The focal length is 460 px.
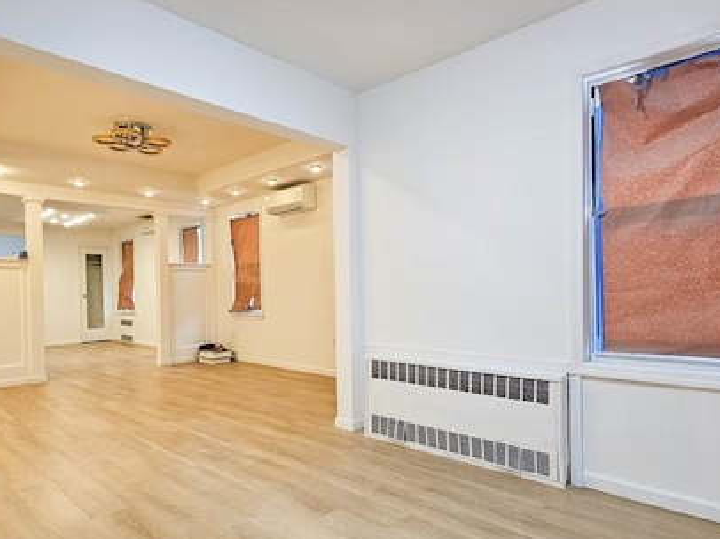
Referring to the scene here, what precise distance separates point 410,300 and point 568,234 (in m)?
1.14

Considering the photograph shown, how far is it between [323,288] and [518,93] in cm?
373

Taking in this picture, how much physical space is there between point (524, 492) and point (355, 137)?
2.75 meters

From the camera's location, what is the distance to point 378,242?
3.61 metres

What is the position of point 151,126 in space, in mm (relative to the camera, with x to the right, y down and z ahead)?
(-2068, -1387, 4422)

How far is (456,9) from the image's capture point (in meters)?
2.72

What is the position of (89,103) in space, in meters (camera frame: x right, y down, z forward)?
(-2.32, -1.40, 3.80)

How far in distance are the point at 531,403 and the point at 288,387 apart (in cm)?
319

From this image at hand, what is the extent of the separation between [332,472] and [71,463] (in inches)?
67.3

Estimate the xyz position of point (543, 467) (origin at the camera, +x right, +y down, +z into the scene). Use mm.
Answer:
(1029, 1138, 2657)

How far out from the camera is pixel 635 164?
8.58 ft

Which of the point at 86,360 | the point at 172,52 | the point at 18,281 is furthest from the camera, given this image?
the point at 86,360

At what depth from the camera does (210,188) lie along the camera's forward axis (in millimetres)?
6449

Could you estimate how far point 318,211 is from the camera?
20.4 feet

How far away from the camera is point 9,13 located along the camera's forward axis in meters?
1.94

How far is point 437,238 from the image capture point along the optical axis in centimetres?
327

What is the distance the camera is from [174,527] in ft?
6.69

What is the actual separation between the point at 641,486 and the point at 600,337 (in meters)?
0.79

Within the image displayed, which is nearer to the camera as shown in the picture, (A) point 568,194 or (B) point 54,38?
(B) point 54,38

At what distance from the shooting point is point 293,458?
296 centimetres

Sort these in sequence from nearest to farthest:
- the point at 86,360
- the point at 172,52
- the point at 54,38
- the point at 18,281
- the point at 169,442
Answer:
the point at 54,38 → the point at 172,52 → the point at 169,442 → the point at 18,281 → the point at 86,360

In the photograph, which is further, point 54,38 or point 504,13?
point 504,13
